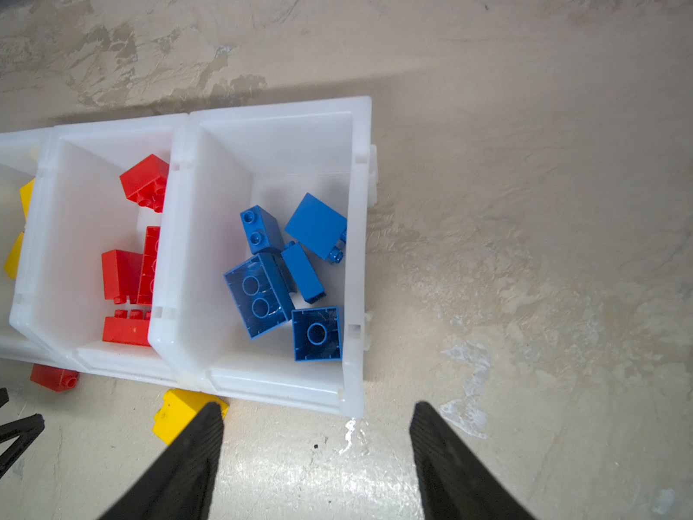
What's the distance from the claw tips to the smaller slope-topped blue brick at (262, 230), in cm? 14.2
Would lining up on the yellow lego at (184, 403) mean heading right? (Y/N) N
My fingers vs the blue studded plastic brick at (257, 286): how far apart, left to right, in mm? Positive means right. -44
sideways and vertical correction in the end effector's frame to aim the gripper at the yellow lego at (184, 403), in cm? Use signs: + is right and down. [-10.2, 10.4]
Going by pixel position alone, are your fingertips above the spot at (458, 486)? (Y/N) Y
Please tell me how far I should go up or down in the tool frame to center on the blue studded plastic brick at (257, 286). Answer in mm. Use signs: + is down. 22
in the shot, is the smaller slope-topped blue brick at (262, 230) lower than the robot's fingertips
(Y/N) N
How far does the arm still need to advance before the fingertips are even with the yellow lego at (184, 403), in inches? 3.5
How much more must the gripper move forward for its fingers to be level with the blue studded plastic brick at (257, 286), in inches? 4.5
